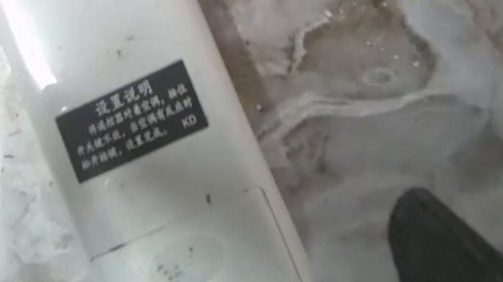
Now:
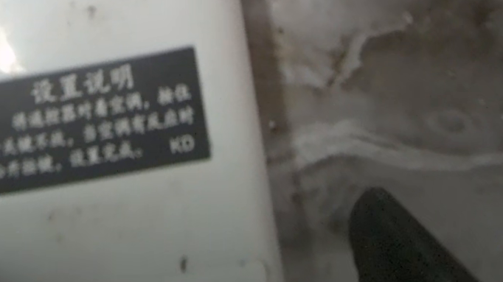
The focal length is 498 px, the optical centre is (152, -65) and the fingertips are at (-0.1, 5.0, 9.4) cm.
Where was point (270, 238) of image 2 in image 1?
[262, 171]
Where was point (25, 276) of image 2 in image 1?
[115, 229]
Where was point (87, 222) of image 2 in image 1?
[145, 184]
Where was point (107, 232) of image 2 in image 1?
[157, 187]
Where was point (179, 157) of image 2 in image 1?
[189, 129]
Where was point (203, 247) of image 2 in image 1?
[218, 185]
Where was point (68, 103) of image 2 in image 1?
[117, 111]
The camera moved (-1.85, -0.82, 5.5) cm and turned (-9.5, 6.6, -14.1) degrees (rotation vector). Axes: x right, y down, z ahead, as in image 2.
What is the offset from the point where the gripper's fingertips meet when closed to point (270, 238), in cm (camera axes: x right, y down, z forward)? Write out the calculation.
In image 1: (262, 171)
Lens distortion: small
Without the rotation = (262, 171) rotated by (9.5, -6.6, 14.1) degrees = (152, 86)
Shift in y = 86 - 238 = -152 px
Pixels from centre = 86 - (-65) = 151 px
Depth = (focal length * move down - pixels from centre * move ahead) / shift = (498 * (-0.82) - 151 * 5.5) / (-152) = (-408.36 - 830.5) / (-152) = -1238.86 / (-152) = 8.2 cm
Right of the camera ≈ 1.9 cm
Down from the camera ≈ 4.7 cm
Offset = (right, down, depth) - fingertips = (1.9, 4.7, 8.2) - (-0.1, 5.0, 9.4) = (2.0, -0.3, -1.2) cm
If I closed now, would that point be between the fingertips? maybe
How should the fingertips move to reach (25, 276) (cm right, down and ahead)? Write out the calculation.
In image 1: (115, 229)
Lens distortion: small
Without the rotation = (115, 229) rotated by (9.5, -6.6, 14.1) degrees = (5, 109)
Shift in y = 109 - 276 = -167 px
Pixels from centre = 109 - (-65) = 174 px
Depth = (focal length * move down - pixels from centre * move ahead) / shift = (498 * (-0.82) - 174 * 5.5) / (-167) = (-408.36 - 957) / (-167) = -1365.36 / (-167) = 8.2 cm
Right of the camera ≈ -2.1 cm
Down from the camera ≈ 5.2 cm
Offset = (right, down, depth) - fingertips = (-2.1, 5.2, 8.2) - (-0.1, 5.0, 9.4) = (-2.0, 0.2, -1.2) cm
If I closed now, would that point be between the fingertips? yes
